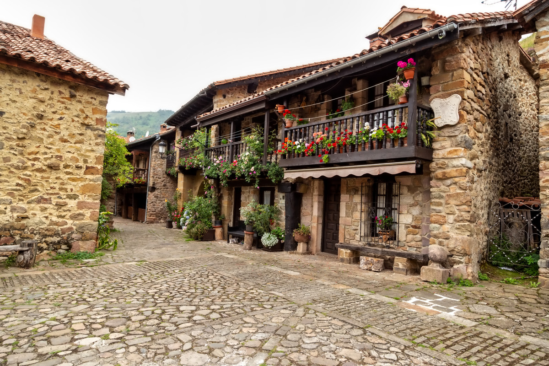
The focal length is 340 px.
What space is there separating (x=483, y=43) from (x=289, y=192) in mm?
5685

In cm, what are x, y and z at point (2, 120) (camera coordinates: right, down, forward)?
(-548, -126, 680)

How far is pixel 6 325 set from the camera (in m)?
3.60

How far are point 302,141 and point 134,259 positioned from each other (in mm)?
4971

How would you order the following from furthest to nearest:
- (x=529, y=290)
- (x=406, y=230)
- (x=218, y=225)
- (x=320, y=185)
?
1. (x=218, y=225)
2. (x=320, y=185)
3. (x=406, y=230)
4. (x=529, y=290)

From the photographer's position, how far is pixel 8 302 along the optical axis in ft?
14.4

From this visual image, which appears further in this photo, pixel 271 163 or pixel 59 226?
pixel 271 163

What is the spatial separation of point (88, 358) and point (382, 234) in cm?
641

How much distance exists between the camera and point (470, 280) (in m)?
6.09

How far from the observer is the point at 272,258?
8.59 meters

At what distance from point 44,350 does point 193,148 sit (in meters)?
13.2

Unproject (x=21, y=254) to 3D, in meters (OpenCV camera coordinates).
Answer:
(-4.93, 1.39, 6.59)

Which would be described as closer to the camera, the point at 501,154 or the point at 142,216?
the point at 501,154

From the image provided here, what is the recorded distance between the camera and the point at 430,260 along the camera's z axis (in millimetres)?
6246

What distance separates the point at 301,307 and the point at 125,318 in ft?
7.12

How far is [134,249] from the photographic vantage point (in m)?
9.57

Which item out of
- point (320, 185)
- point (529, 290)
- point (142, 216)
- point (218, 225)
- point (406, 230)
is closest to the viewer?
point (529, 290)

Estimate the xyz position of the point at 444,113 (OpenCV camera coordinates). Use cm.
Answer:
(324, -133, 641)

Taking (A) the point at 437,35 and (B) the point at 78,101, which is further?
(B) the point at 78,101

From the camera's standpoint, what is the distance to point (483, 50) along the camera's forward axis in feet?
23.6

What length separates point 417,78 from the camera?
6.39 m

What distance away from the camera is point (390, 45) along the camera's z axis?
21.2 feet

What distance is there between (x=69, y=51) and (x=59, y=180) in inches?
149
